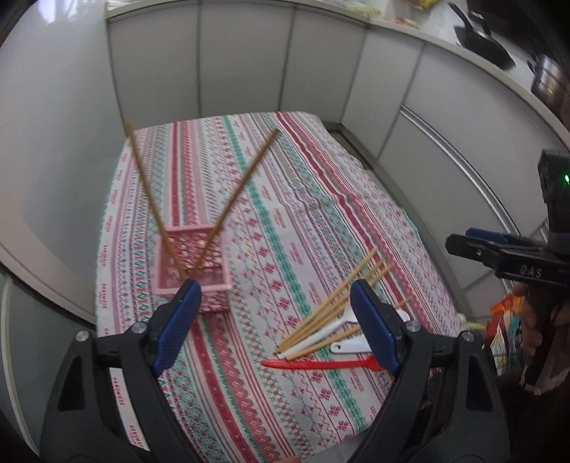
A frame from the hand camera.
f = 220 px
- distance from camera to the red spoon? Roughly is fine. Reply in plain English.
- Somewhere near 24 cm.
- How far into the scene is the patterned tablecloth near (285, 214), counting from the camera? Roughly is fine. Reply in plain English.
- Approximately 38 cm.
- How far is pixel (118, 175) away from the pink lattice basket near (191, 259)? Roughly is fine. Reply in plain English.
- 32 cm
